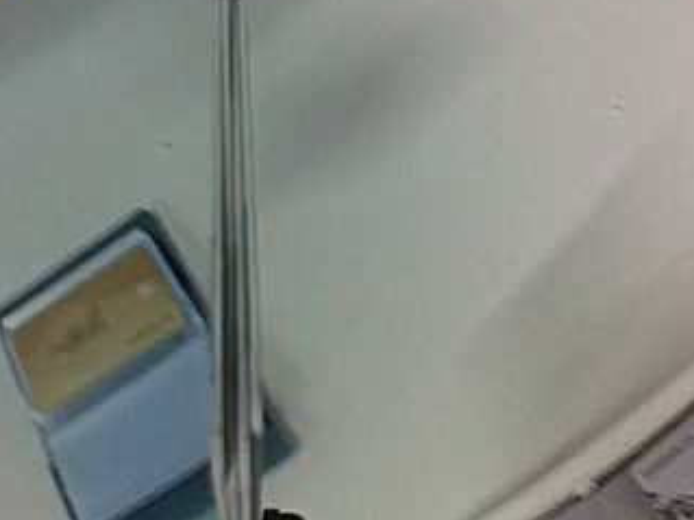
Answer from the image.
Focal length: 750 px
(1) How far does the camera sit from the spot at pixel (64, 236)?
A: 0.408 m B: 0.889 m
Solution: A: 0.408 m
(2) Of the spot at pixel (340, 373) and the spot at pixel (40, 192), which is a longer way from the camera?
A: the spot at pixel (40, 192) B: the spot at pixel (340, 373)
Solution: A: the spot at pixel (40, 192)
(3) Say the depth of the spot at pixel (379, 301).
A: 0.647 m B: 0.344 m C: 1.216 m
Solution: B: 0.344 m
